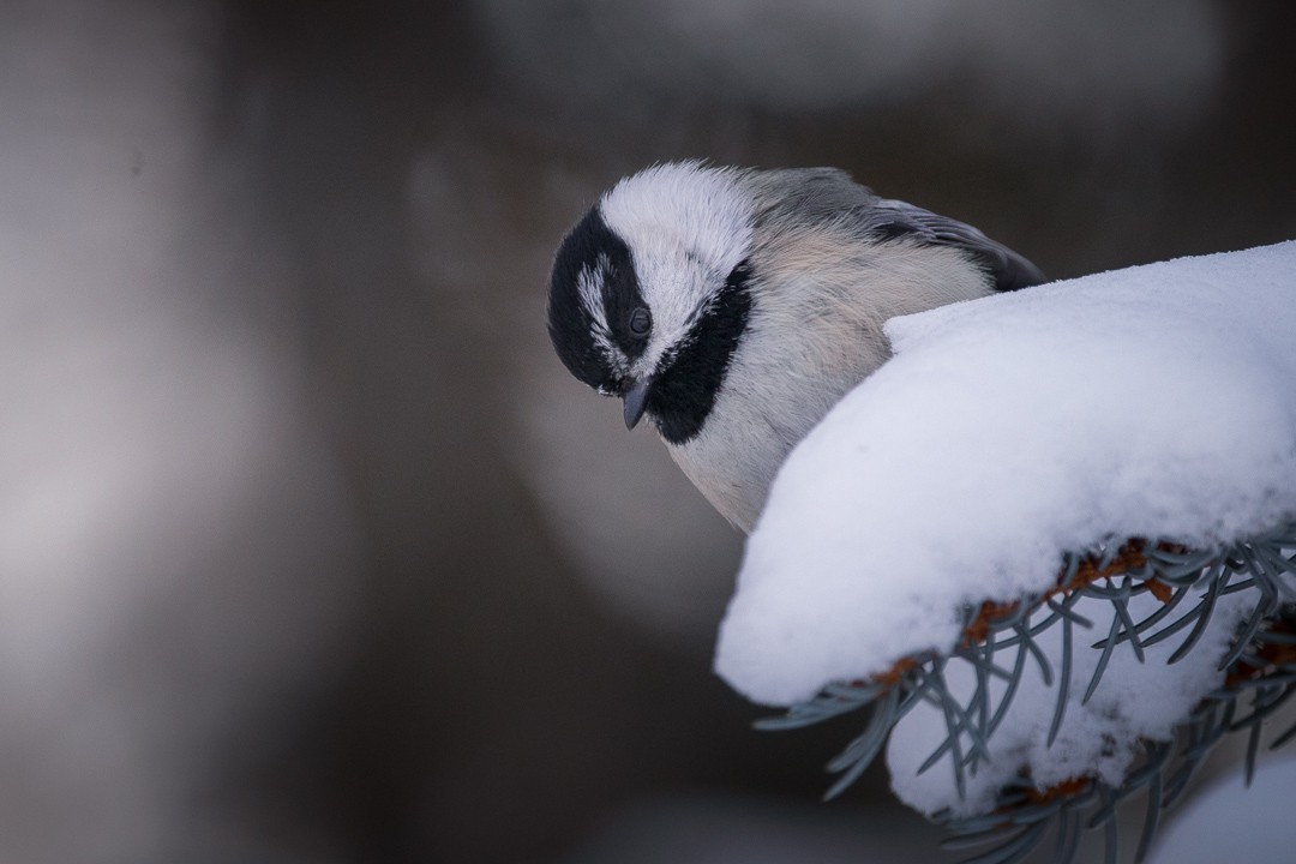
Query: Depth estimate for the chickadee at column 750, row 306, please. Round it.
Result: 16 cm.
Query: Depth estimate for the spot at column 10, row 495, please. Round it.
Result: 22 cm.
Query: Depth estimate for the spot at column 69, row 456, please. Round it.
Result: 23 cm.
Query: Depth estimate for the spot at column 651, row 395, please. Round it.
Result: 16 cm.
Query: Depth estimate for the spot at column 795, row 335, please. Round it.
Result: 15 cm.
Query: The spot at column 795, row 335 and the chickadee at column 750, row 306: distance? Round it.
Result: 1 cm.
